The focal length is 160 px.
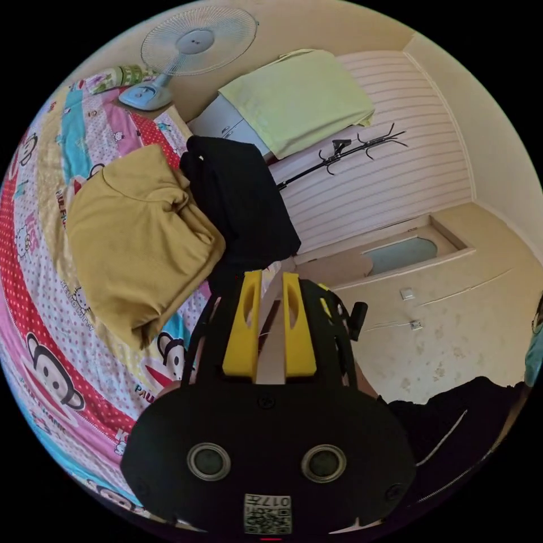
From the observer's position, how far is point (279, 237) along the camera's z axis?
0.726m

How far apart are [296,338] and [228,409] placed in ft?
0.149

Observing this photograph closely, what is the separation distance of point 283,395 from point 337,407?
20 millimetres

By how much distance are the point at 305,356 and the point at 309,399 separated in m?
0.023

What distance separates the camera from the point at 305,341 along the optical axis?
75mm

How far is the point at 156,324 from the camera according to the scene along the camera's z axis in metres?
0.317

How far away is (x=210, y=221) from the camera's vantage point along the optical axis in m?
0.397

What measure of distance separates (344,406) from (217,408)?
45 mm

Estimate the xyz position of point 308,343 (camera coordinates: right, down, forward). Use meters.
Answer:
(0.017, 0.032, 0.074)

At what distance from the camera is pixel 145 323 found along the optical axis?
287 mm

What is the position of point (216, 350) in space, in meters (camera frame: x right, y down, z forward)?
(-0.026, 0.034, 0.068)

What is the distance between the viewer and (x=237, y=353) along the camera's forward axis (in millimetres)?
69

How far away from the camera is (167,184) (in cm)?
34.8

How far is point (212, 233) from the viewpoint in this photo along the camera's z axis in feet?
1.306

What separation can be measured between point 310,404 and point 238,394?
2.6cm

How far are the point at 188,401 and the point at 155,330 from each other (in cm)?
37.7

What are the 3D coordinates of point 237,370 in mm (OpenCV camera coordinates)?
(-15, 40, 62)

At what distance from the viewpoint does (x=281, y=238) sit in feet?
2.441
